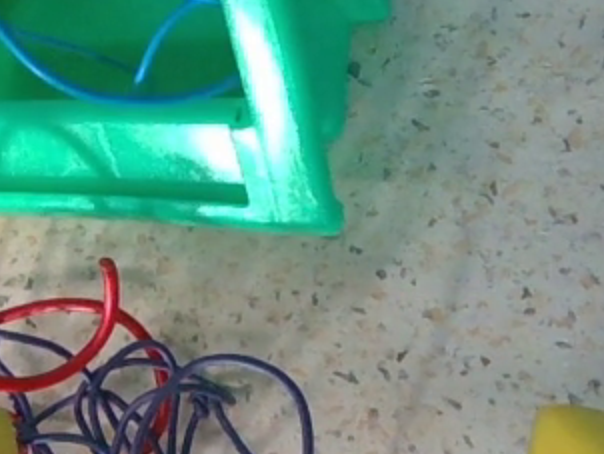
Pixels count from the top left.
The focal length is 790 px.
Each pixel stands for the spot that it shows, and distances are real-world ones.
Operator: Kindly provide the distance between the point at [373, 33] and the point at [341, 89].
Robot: 1.9 centimetres
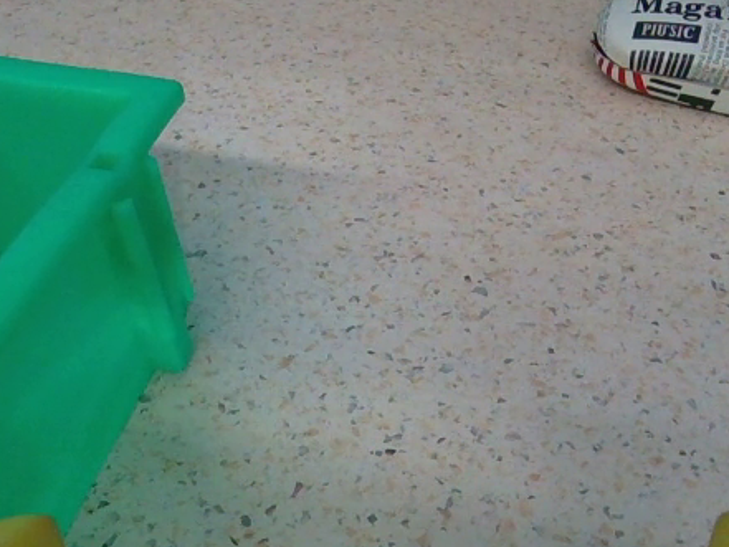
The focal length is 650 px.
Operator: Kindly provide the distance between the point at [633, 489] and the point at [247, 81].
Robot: 24.4 centimetres
